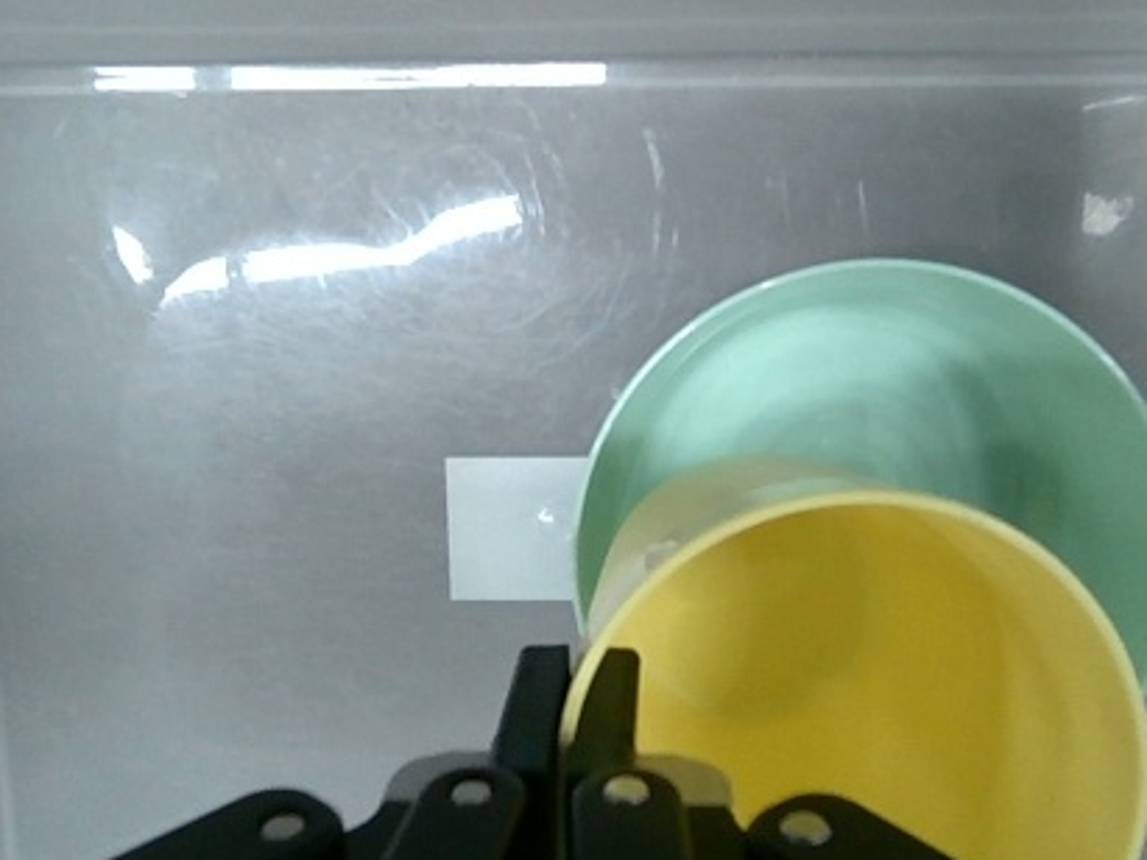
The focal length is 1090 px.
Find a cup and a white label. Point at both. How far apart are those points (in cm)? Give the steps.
Cup: pixel (883, 707), depth: about 20.3 cm
White label: pixel (500, 531), depth: about 26.1 cm
Difference across the image: about 8.3 cm
Depth difference = 26.1 - 20.3 = 5.8 cm
Straight-line distance = sqrt(difference across the image^2 + depth difference^2) = sqrt(8.3^2 + 5.8^2) = 10.1 cm
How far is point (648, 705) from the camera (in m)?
0.22
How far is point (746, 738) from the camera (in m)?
0.21
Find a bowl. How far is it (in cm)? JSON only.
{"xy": [913, 389], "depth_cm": 24.9}
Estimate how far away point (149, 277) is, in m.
0.25
